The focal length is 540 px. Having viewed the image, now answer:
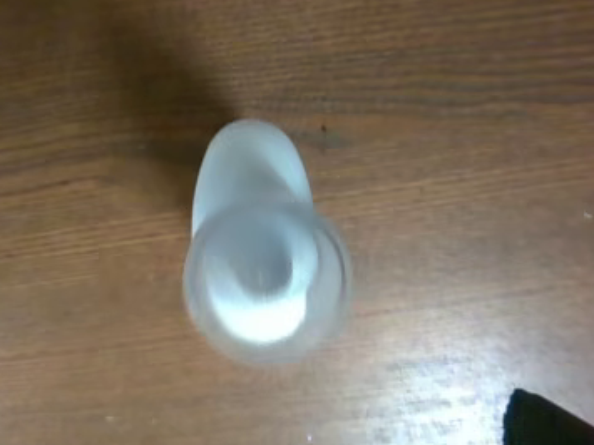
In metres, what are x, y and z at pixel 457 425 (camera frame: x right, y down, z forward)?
(0.072, 0.093, 0.260)

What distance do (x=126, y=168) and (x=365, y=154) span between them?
10.1cm

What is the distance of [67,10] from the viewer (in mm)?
211

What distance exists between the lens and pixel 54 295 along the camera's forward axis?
0.226 m

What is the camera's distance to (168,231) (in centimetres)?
22.9

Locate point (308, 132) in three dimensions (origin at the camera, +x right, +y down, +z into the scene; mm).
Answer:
(4, -37, 232)

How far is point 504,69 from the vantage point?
239mm

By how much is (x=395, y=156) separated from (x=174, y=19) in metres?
0.107

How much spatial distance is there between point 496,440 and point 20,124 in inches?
8.07

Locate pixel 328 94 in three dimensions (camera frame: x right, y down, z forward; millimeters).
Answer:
(12, -53, 230)

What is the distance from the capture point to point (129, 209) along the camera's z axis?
0.225m

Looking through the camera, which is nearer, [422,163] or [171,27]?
[171,27]

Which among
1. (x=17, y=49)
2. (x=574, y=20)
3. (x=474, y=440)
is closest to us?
(x=17, y=49)

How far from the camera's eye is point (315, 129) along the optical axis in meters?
0.232

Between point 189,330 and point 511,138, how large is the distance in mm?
158

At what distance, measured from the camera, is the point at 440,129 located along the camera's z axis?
239 millimetres

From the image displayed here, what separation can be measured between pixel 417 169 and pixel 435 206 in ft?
0.058

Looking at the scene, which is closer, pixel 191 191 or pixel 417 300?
pixel 191 191

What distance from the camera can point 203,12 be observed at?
0.219 meters

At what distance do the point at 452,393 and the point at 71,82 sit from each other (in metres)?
0.216

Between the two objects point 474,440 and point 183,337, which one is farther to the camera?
point 474,440

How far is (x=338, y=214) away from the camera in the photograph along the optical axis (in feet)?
0.782

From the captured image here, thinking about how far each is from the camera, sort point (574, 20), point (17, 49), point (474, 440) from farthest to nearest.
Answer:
point (474, 440) > point (574, 20) > point (17, 49)
